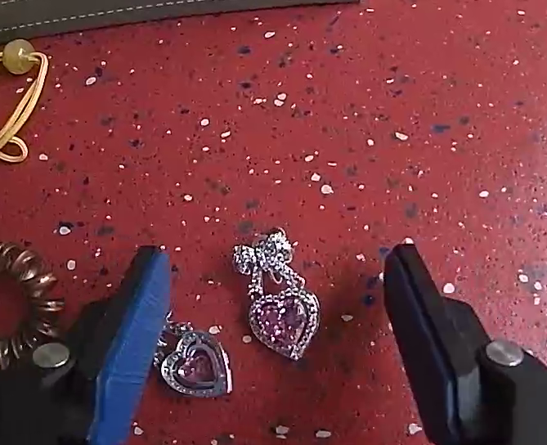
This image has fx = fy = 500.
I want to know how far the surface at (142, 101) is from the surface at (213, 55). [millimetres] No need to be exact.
About 30 mm.
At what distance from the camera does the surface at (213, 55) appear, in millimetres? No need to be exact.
About 170 mm.
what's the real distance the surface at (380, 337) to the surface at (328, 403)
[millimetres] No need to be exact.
About 22 mm.
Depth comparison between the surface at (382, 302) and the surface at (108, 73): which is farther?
The surface at (108, 73).
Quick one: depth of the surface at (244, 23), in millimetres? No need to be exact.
About 174 mm.
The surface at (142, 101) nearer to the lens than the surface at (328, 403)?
No.
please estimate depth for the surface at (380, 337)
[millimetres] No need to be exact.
About 131 mm.
